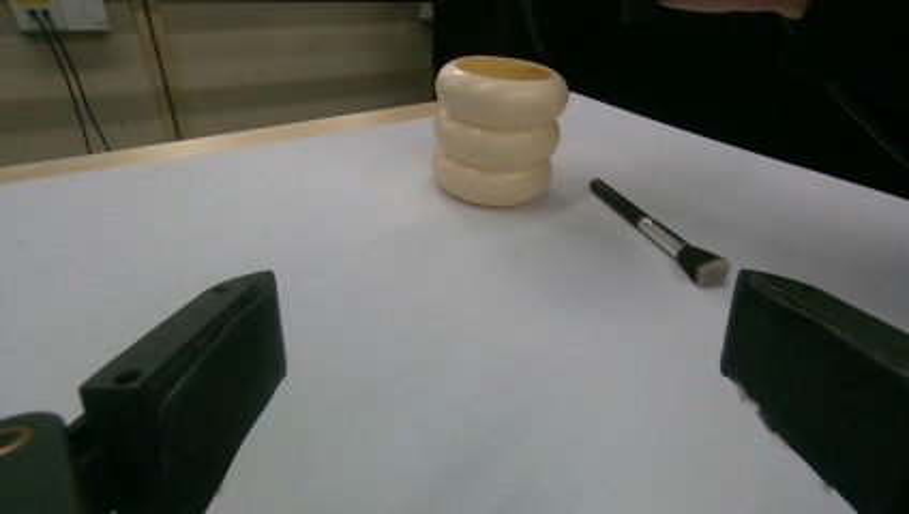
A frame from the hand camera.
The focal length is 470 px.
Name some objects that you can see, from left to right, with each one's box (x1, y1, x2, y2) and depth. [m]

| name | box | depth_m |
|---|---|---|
| cream ribbed cup | [433, 56, 568, 206] | 0.330 |
| black makeup brush | [590, 178, 731, 287] | 0.300 |

